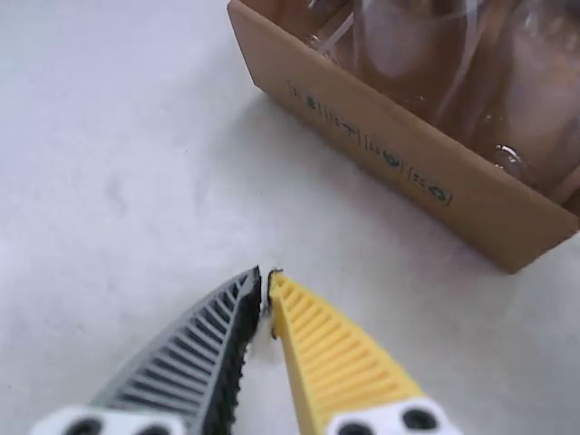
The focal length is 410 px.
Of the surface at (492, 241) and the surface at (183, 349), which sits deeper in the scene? The surface at (492, 241).
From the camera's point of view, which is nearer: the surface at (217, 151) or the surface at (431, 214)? The surface at (431, 214).
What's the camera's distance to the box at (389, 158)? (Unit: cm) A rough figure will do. Roughly 17 cm.
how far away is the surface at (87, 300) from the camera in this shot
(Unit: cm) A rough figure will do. Roughly 18 cm.
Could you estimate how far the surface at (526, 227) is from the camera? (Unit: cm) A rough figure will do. Roughly 13 cm.
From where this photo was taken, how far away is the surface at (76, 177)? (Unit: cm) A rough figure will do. Roughly 22 cm.
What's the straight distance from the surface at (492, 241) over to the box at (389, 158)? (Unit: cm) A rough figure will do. Roughly 5 cm.
